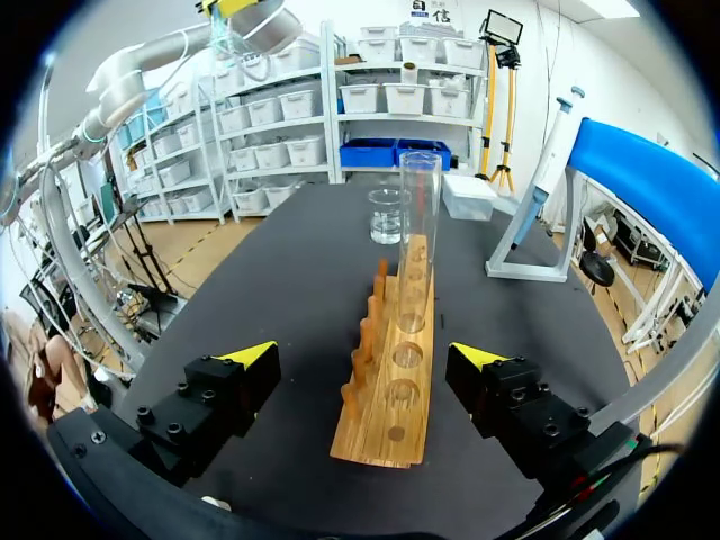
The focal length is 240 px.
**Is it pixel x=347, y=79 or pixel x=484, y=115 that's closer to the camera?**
Pixel x=484, y=115

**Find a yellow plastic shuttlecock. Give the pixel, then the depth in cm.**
Not visible

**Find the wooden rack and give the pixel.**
x=388, y=406

